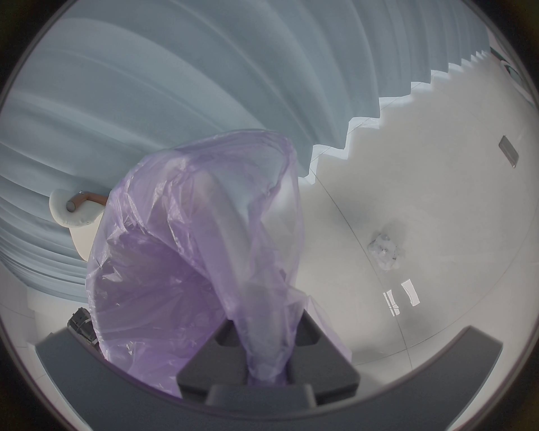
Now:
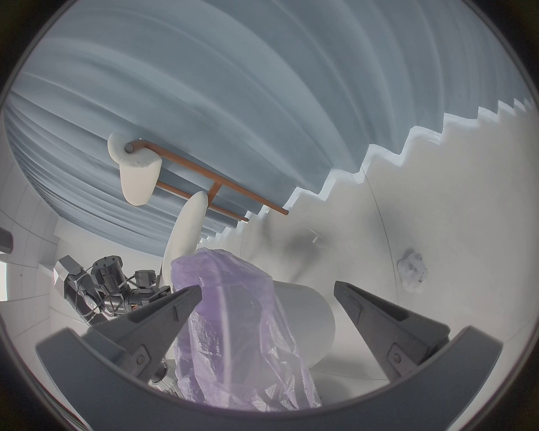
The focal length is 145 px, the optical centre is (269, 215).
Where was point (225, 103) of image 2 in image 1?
[161, 136]
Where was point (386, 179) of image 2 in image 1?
[335, 173]
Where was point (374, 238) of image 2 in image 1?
[339, 232]
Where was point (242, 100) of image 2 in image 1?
[179, 128]
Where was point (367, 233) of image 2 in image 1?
[332, 229]
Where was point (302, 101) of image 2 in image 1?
[240, 119]
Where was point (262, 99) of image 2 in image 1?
[199, 123]
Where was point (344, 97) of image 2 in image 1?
[281, 106]
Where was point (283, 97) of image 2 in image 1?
[220, 118]
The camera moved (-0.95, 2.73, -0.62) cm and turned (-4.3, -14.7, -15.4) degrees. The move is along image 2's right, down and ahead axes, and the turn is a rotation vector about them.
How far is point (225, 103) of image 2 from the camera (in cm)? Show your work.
Same point in image 1: (161, 136)
Lens distortion: too large to triangulate
Depth by eye ≈ 31.7 cm
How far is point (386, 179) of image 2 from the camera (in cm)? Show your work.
Same point in image 1: (335, 173)
Lens distortion: too large to triangulate
Depth by eye ≈ 44.4 cm
